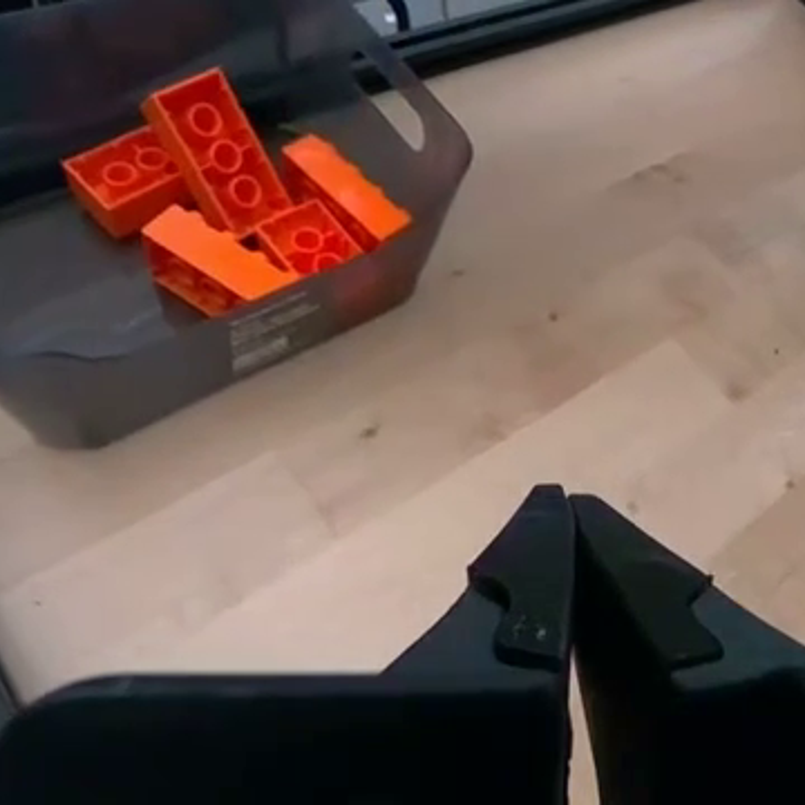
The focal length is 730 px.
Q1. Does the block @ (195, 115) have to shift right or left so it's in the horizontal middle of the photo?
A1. right

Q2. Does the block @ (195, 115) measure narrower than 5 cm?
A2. Yes

